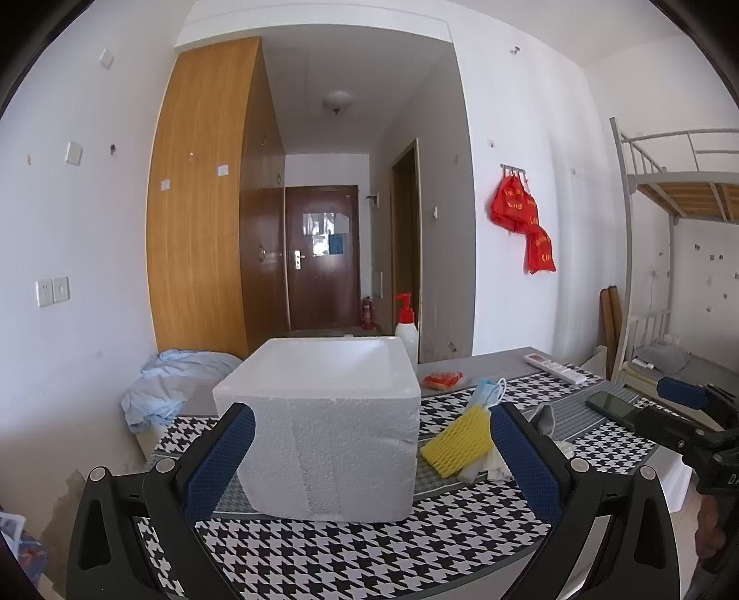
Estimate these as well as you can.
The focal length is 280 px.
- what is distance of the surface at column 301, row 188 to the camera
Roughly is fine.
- 358 cm
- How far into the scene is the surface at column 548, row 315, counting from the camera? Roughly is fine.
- 169 cm
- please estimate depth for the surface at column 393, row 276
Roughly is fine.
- 300 cm
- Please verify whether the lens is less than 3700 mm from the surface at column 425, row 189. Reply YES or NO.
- YES
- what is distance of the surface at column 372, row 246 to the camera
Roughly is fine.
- 386 cm
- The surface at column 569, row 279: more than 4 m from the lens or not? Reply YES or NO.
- NO
